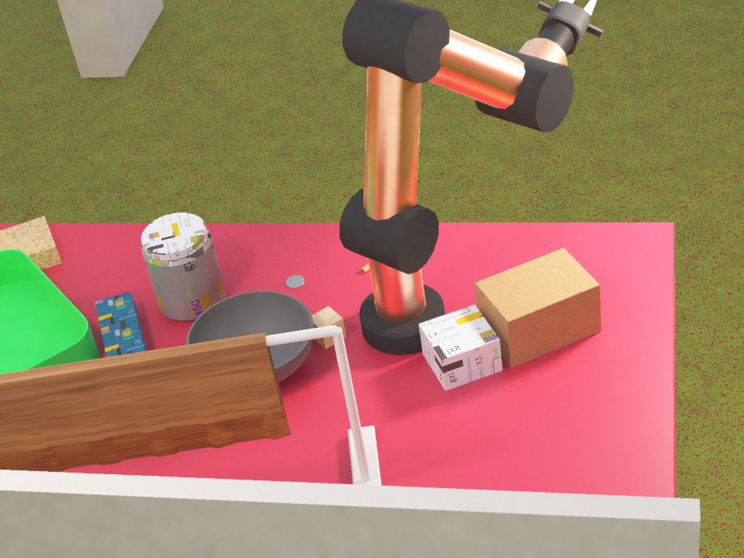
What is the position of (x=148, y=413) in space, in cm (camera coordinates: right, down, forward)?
(-22.4, 13.5, 132.5)

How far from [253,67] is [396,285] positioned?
2.274 meters

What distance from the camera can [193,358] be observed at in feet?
4.229

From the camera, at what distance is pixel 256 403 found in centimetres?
133.0

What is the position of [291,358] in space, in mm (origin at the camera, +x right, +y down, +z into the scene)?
(-93, 92, 1529)

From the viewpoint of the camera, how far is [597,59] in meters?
3.502

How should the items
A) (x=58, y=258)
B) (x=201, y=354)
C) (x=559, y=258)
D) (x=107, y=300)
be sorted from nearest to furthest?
(x=201, y=354), (x=559, y=258), (x=107, y=300), (x=58, y=258)

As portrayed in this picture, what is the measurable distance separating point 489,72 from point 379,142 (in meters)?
0.145

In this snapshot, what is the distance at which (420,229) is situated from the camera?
1502 mm

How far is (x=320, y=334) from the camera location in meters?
1.287

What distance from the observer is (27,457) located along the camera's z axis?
1.381 metres

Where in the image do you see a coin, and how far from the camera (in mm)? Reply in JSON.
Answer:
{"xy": [294, 281], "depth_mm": 1722}

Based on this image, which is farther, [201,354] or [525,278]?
[525,278]

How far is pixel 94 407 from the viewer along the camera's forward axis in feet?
4.315

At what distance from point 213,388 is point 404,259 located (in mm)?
298

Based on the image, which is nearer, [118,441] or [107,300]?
[118,441]

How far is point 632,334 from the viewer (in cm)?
156.5

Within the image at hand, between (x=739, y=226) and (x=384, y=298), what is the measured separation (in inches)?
61.03
